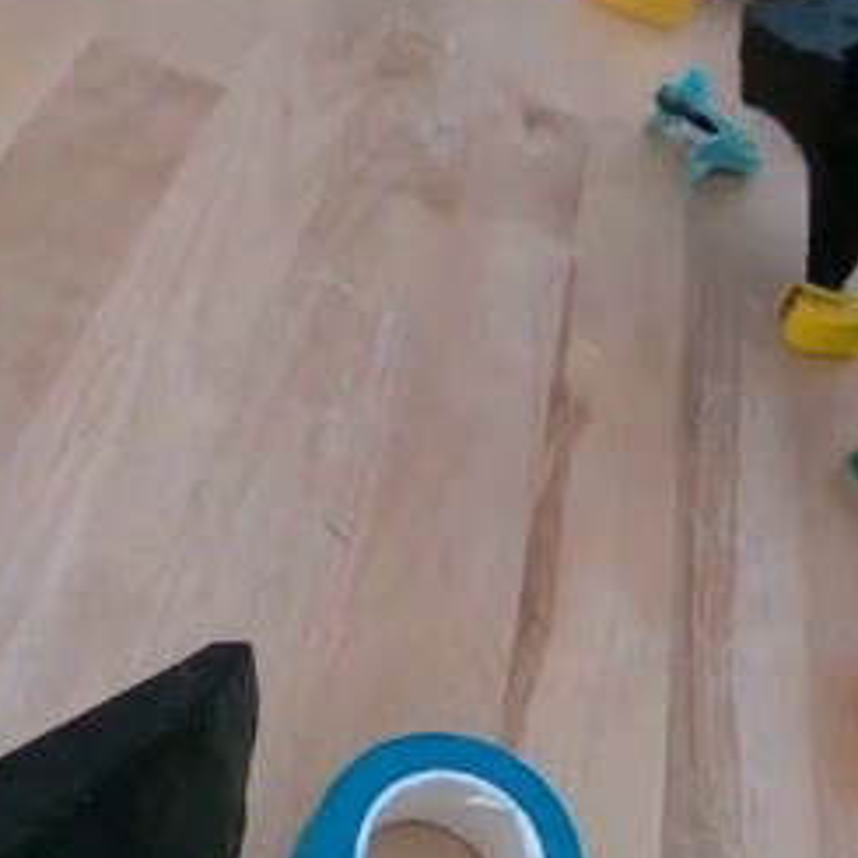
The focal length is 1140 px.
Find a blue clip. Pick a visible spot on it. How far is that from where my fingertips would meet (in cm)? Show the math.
Where the fingertips would meet: at (636, 677), depth ≈ 11.0 cm
Blue clip: at (719, 148), depth ≈ 49.4 cm
Forward = object depth - fingertip depth = 49.4 - 11.0 = 38.4 cm
Right of the fingertips ≈ 7.2 cm
Down from the fingertips ≈ -16.3 cm
Distance = sqrt(forward^2 + right^2 + down^2) = sqrt(38.4^2 + 7.2^2 + (-16.3)^2) = 42.3 cm
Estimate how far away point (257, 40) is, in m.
0.44
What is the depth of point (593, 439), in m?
0.37
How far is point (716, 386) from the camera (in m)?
0.41
